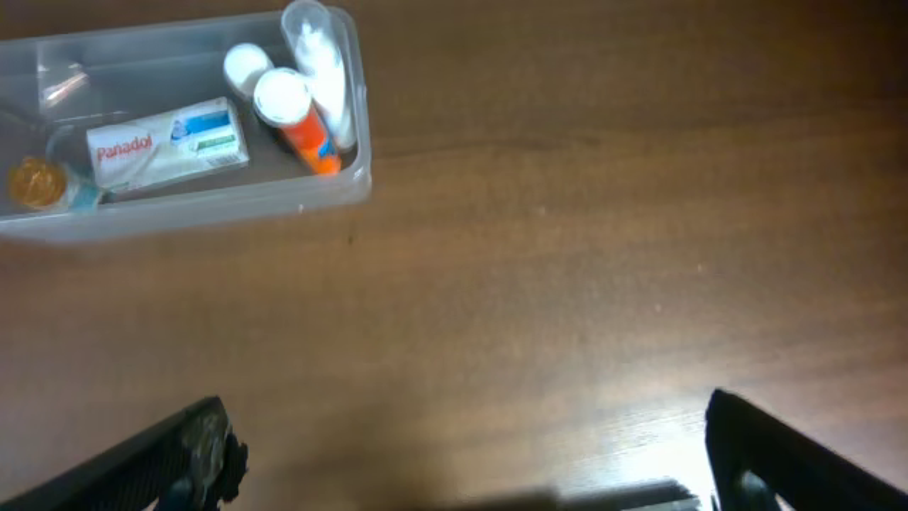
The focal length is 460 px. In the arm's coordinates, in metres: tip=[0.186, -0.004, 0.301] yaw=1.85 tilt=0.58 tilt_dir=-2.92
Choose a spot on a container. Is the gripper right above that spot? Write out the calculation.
Container: pixel (90, 80)
Where the gripper would land: (438, 347)
Offset right in the picture ≈ -0.286 m
Offset up in the picture ≈ 0.212 m
Picture right, in the arm's axes = (cos(yaw), sin(yaw)) = (cos(1.85), sin(1.85)) = (-0.276, 0.961)
Picture up, in the arm's axes = (-sin(yaw), cos(yaw)) = (-0.961, -0.276)
Move = offset right × picture right + offset up × picture up = -0.286 × (-0.276, 0.961) + 0.212 × (-0.961, -0.276) = (-0.125, -0.333) m
New position = tip + move = (0.186, -0.004) + (-0.125, -0.333) = (0.061, -0.337) m
Distance to move = √((-0.125)² + (-0.333)²) = 0.356 m
Lined up (within 0.02 m)? 0.356 ≥ 0.02, so no
